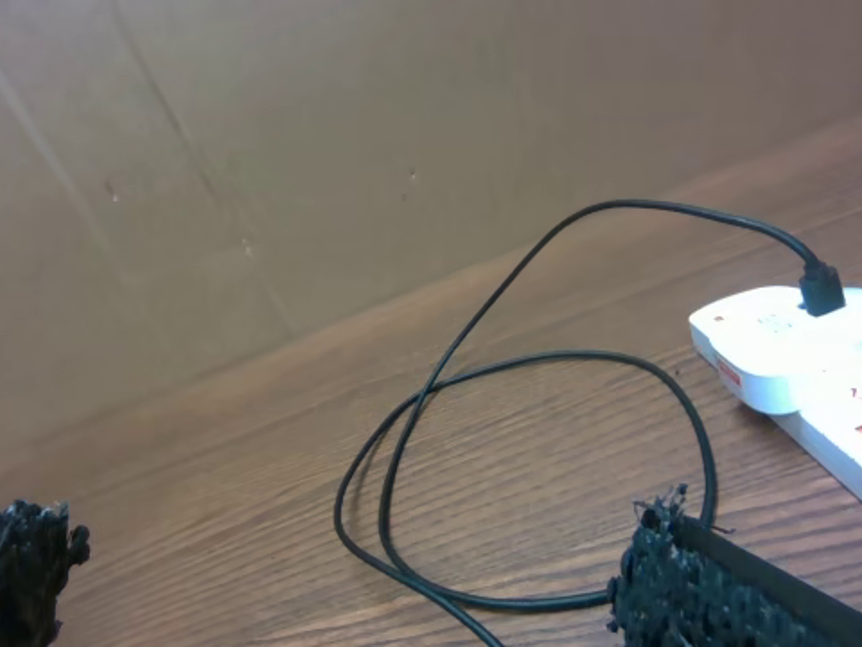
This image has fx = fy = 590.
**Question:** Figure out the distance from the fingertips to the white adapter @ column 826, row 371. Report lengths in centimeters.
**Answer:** 27 cm

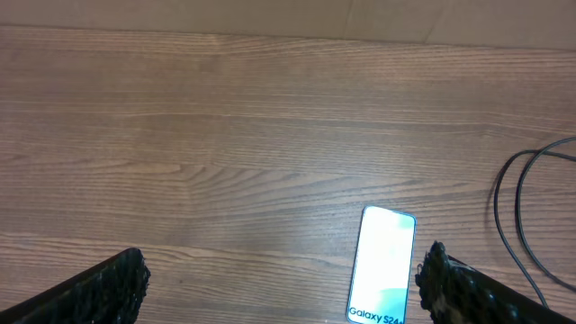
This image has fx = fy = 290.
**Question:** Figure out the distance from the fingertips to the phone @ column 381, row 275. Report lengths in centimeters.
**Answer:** 35 cm

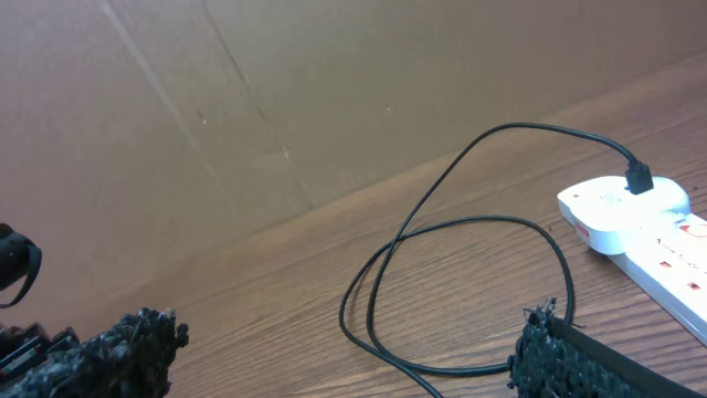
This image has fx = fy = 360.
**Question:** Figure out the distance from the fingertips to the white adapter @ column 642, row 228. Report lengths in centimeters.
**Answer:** 27 cm

